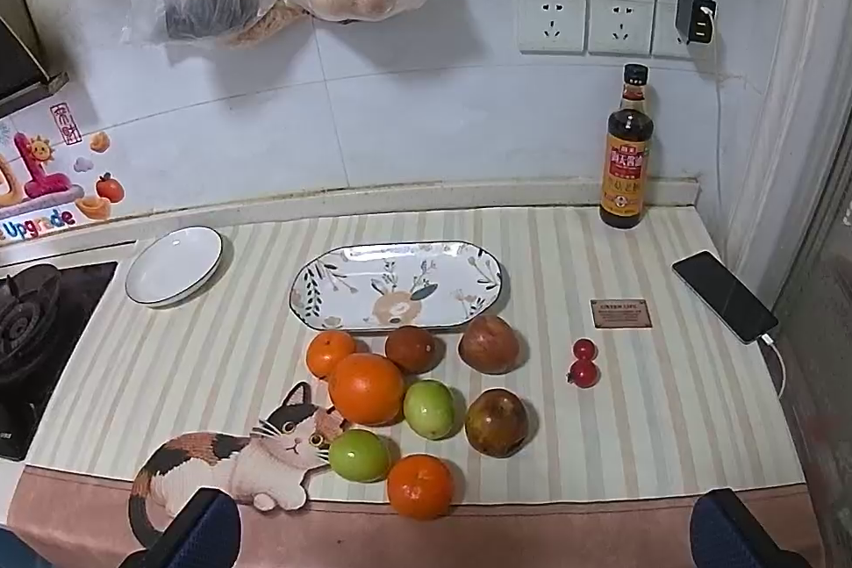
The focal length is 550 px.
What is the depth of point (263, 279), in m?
0.75
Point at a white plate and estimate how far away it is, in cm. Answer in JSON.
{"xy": [173, 266], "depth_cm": 77.5}
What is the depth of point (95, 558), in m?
0.50
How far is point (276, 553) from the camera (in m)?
0.48
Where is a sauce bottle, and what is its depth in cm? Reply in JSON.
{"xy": [632, 127], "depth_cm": 64.8}
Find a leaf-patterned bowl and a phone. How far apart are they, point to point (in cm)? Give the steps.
Leaf-patterned bowl: pixel (363, 290), depth: about 70.5 cm
Phone: pixel (705, 274), depth: about 68.8 cm
Difference in the image plane: about 46.0 cm
Depth difference = 70.5 - 68.8 = 1.7 cm
Straight-line distance = sqrt(difference in the image plane^2 + depth difference^2) = sqrt(46.0^2 + 1.7^2) = 46.0 cm
